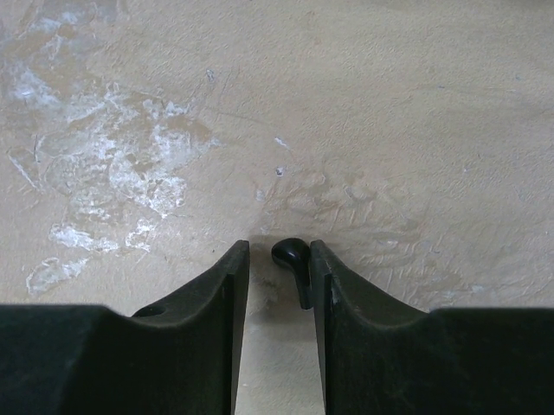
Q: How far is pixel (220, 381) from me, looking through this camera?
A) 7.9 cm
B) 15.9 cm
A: A
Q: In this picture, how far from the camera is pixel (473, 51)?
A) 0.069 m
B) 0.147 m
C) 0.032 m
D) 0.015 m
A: B
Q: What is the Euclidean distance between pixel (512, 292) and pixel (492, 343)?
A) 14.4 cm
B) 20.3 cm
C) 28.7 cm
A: A
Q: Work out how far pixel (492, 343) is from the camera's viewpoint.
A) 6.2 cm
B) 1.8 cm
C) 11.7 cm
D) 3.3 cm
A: D
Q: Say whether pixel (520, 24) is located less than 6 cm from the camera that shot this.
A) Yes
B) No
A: B
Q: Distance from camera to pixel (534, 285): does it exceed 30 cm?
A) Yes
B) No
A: B
